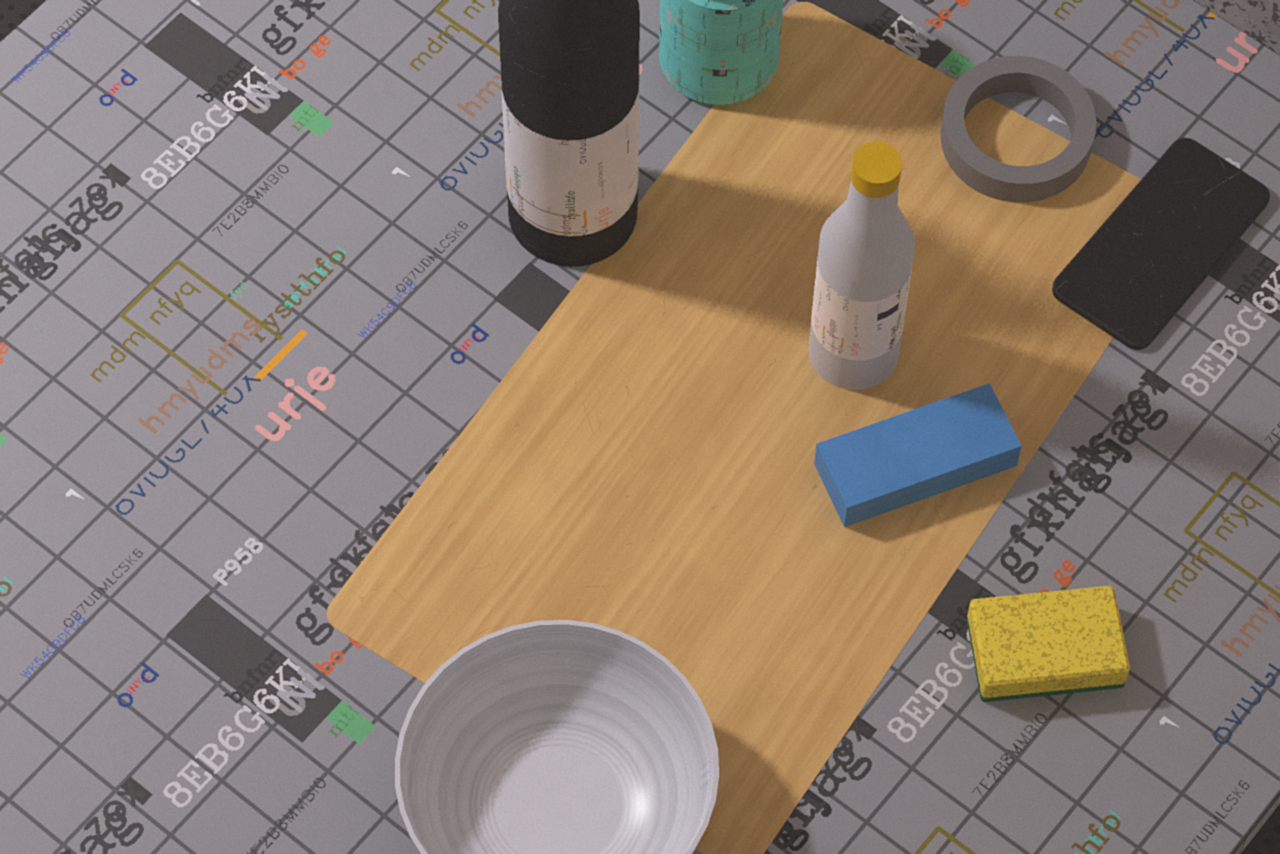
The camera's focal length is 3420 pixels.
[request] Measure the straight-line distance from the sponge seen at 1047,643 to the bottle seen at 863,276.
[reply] About 0.26 m.
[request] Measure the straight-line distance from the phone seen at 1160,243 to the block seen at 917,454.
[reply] About 0.24 m.
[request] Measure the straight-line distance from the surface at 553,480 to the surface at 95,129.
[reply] About 0.42 m.
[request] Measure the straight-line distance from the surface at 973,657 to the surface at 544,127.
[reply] About 0.43 m.
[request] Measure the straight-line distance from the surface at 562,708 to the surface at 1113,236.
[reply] About 0.51 m.
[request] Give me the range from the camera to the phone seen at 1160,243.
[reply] About 2.30 m.
